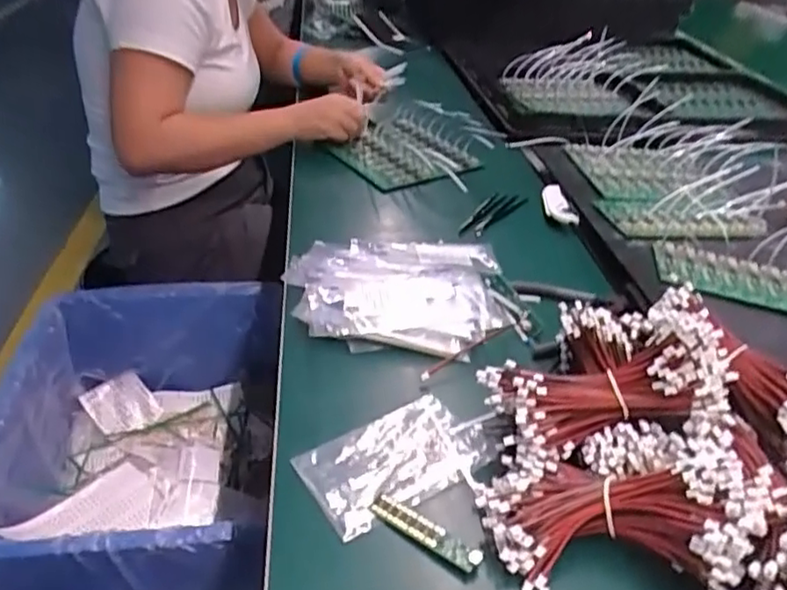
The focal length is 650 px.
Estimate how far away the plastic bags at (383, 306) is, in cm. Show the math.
Endpoints: (292, 314), (511, 321)
Real size ≈ 22.5 cm
Size in the image = √((511 - 292)² + (321 - 314)²) = 219 px
Depth = focal length × real size / size in the image = 650 × 22.5 / 219 = 66.8 cm
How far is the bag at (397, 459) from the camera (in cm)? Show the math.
Endpoints: (317, 502), (494, 414)
Real size ≈ 15.0 cm
Size in the image = √((494 - 317)² + (502 - 414)²) = 198 px
Depth = focal length × real size / size in the image = 650 × 15.0 / 198 = 49.2 cm
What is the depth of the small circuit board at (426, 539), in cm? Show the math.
Endpoints: (373, 501), (479, 565)
Real size ≈ 8.3 cm
Size in the image = √((479 - 373)² + (565 - 501)²) = 124 px
Depth = focal length × real size / size in the image = 650 × 8.3 / 124 = 43.5 cm
